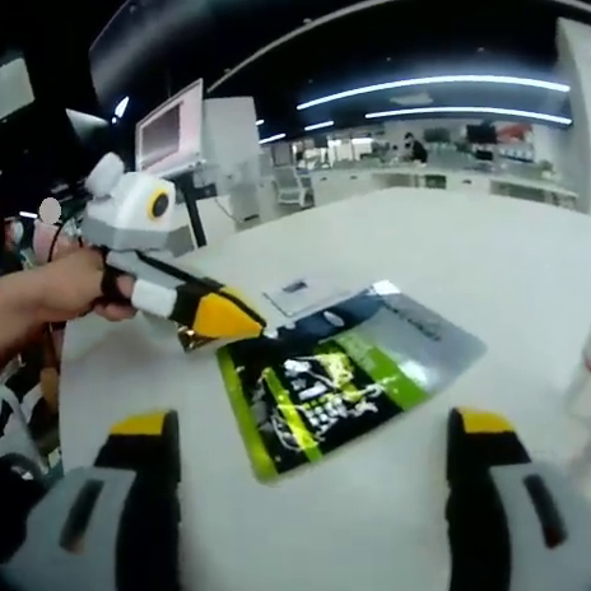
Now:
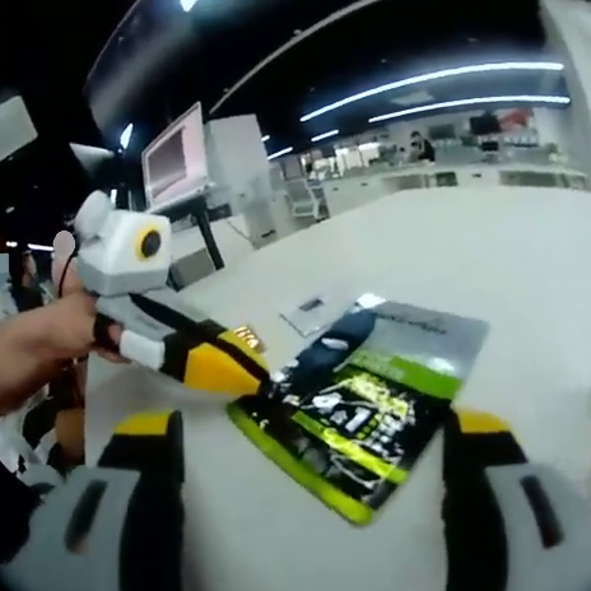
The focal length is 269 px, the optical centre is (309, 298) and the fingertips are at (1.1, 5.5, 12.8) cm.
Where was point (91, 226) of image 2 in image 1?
[104, 185]
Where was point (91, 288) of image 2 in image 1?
[100, 243]
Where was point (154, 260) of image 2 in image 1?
[161, 221]
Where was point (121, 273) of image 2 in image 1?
[134, 229]
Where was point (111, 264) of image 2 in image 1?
[125, 219]
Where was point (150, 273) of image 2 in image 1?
[157, 233]
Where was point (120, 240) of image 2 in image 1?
[135, 198]
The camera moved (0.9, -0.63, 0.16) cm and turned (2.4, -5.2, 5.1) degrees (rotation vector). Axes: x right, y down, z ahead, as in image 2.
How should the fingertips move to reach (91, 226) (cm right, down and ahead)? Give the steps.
Match in image 1: (104, 185)
Lens distortion: too large to triangulate
Estimated depth ≈ 14.7 cm
Right of the camera ≈ -16.5 cm
Down from the camera ≈ -5.5 cm
Offset = (right, down, depth) - fingertips = (-16.5, -5.5, 14.7) - (1.1, 5.5, 12.8) = (-17.6, -11.0, 1.9) cm
Would the fingertips close on that exact spot? no
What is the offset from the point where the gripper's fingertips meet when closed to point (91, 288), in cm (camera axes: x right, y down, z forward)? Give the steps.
Match in image 1: (100, 243)
Lens distortion: too large to triangulate
Estimated depth ≈ 15.6 cm
Right of the camera ≈ -16.8 cm
Down from the camera ≈ -0.8 cm
Offset = (right, down, depth) - fingertips = (-16.8, -0.8, 15.6) - (1.1, 5.5, 12.8) = (-17.9, -6.3, 2.8) cm
Would the fingertips close on that exact spot? no
